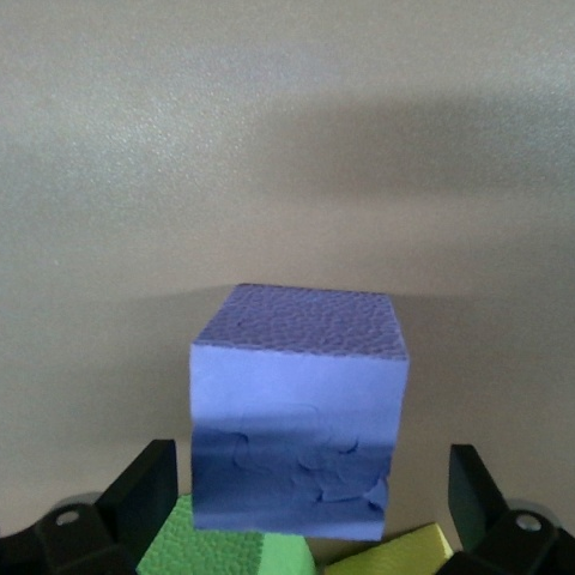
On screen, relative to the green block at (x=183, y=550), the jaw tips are higher.
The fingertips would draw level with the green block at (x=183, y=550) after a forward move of 14 mm.
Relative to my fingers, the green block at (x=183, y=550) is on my left.
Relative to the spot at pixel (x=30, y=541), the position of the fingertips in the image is higher.
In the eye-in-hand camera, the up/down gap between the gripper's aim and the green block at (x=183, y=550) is 41 mm down.
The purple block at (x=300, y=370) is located 56 mm from the end effector's fingertips.
